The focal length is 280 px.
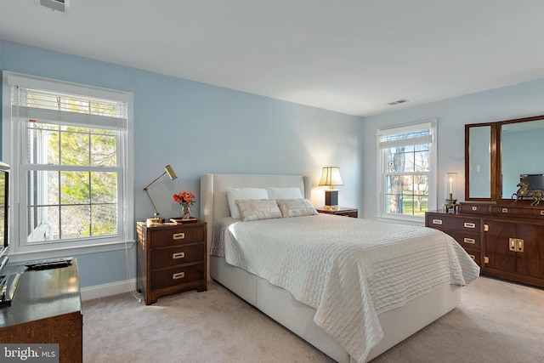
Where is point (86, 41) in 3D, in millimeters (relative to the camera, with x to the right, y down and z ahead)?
(-1663, -1256, 2549)

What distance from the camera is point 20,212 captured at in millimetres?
2590

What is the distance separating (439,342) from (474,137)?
121 inches

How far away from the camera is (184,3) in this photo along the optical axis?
2.02 m

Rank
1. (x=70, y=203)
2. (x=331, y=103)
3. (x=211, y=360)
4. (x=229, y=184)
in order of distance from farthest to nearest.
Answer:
(x=331, y=103) → (x=229, y=184) → (x=70, y=203) → (x=211, y=360)

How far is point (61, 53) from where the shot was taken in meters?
2.78

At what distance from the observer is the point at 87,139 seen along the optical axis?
9.68 ft

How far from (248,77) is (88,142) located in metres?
1.89

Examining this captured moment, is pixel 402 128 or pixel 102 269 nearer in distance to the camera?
pixel 102 269

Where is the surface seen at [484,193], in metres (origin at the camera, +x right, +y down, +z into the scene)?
(2.92, 0.16, 3.91)

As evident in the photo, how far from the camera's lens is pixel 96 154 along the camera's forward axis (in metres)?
3.00

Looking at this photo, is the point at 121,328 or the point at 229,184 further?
the point at 229,184

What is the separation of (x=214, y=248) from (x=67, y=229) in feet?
4.92

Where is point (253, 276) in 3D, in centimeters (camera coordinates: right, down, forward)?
(-17, 89, 267)

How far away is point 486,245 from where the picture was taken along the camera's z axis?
3531mm

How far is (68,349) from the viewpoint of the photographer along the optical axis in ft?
3.91

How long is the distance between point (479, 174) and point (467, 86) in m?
1.22

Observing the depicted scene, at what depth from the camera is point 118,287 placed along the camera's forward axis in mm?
3045

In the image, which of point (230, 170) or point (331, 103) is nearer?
point (230, 170)

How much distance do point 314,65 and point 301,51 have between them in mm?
379

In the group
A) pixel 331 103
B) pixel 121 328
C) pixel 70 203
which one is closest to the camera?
pixel 121 328

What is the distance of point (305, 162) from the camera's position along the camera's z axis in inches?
185

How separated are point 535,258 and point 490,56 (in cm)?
226
